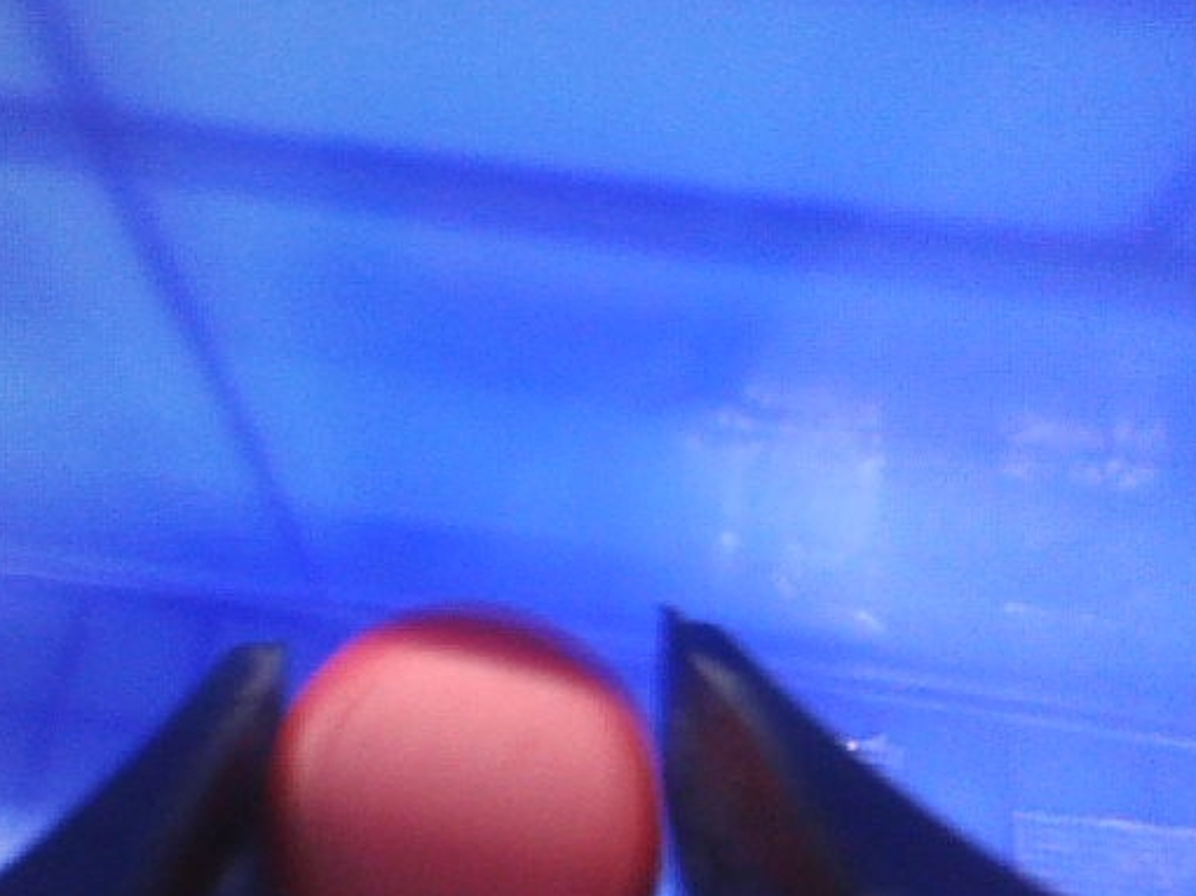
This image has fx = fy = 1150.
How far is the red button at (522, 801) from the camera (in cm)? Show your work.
Actual span ≈ 3.4 cm
Endpoints: (273, 801), (657, 801)
Span in the image = 657 − 273 = 384 px
Distance from the camera = focal length × actual span ÷ span in the image = 1150 × 3.4 ÷ 384 = 10.2 cm
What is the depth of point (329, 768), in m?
0.106
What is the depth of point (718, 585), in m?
0.161
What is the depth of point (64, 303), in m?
0.115
